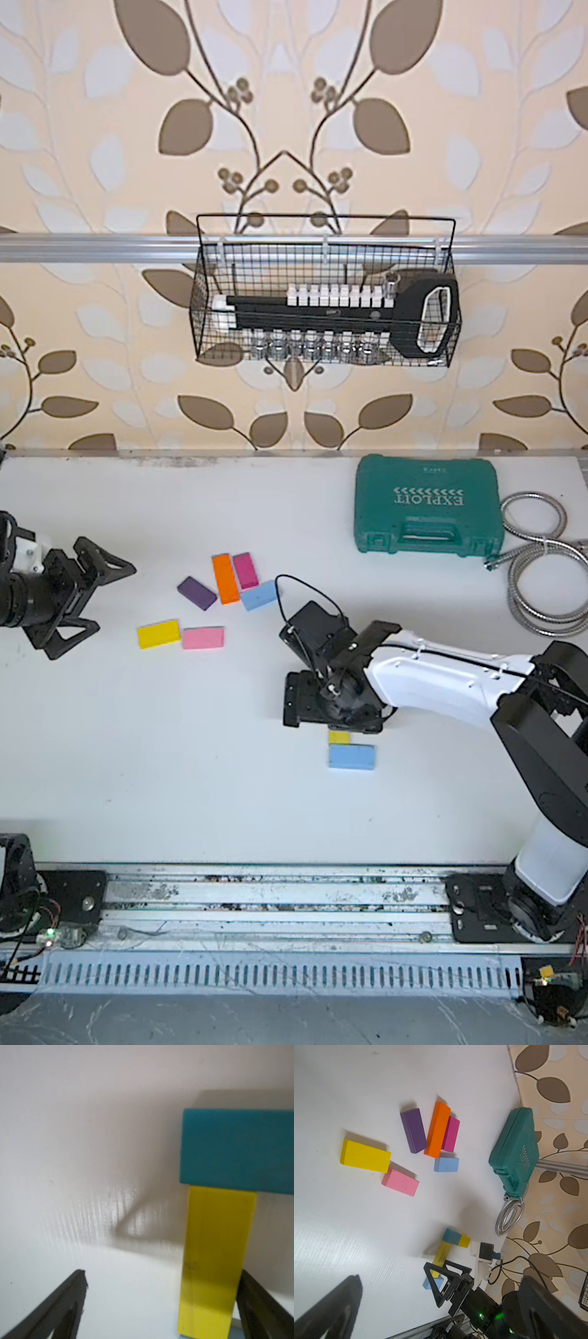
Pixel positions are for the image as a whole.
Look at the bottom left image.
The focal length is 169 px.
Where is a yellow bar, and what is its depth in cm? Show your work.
Location: (214, 1259)
Endpoints: (183, 1261), (242, 1267)
Span in pixels = √((242 − 183)² + (1267 − 1261)²) = 59 px
True span ≈ 2.9 cm
Distance = focal length × true span ÷ span in pixels = 169 × 2.9 ÷ 59 = 8.3 cm
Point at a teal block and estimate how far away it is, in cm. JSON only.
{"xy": [263, 1152], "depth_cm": 6.8}
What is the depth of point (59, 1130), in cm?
9.5
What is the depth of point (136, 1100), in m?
0.082
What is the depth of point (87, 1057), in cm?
8.1
